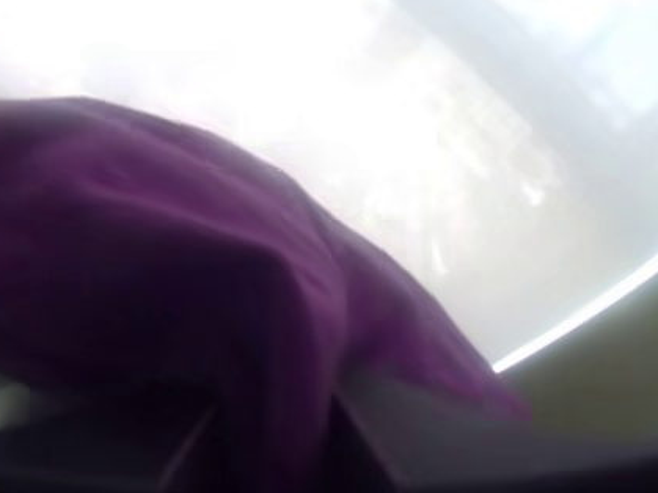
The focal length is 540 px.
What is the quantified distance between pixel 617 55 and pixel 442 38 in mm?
157

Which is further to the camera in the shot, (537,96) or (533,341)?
(533,341)

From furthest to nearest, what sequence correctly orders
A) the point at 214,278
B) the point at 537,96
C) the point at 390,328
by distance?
the point at 537,96 > the point at 390,328 > the point at 214,278

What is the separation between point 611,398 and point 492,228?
28.1cm

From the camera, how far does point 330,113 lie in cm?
46.4

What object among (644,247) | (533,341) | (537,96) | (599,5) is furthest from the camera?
(533,341)

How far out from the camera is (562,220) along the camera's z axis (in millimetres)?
506

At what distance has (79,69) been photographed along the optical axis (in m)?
0.449

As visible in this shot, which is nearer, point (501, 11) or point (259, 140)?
point (501, 11)

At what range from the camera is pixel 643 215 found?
1.604 ft

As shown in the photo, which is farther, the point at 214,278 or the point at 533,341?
the point at 533,341

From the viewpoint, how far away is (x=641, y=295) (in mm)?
559

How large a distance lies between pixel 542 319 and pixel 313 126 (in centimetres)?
34.8

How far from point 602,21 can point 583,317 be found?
13.81 inches

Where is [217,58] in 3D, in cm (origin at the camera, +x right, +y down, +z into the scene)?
(-9.4, -16.2, 43.8)

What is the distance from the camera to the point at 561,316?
1.935 feet

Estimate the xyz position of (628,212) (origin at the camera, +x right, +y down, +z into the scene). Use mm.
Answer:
(307, -32, 490)

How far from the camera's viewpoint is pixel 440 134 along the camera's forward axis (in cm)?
46.5

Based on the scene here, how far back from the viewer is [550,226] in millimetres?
513

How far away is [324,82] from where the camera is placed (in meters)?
0.446

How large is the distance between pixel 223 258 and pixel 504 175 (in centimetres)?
44.6

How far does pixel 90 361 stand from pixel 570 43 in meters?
0.437

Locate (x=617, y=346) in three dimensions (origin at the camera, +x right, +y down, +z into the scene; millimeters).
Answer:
(359, 125, 593)
